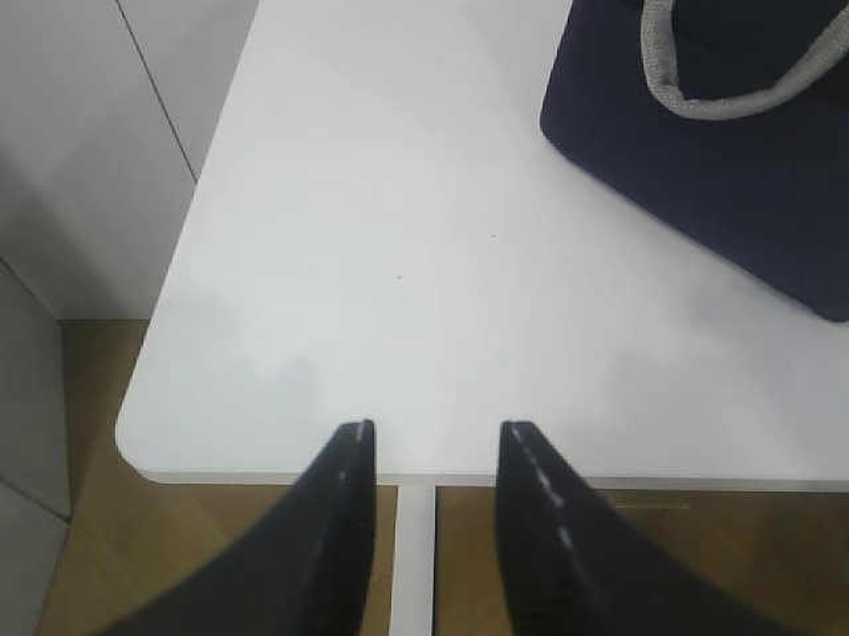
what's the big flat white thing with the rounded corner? it looks like a table top.
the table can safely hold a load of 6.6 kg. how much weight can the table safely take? 6.6 kg
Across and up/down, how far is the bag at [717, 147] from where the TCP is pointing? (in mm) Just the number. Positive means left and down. (-141, -28)
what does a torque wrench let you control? how tightly a bolt is turned
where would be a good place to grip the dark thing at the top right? grab it by the grey looped strap, since that's raised and easier to pinch than the flat sides.
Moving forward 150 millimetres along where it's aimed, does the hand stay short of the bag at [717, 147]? Yes.
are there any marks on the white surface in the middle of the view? a couple of tiny dark specks
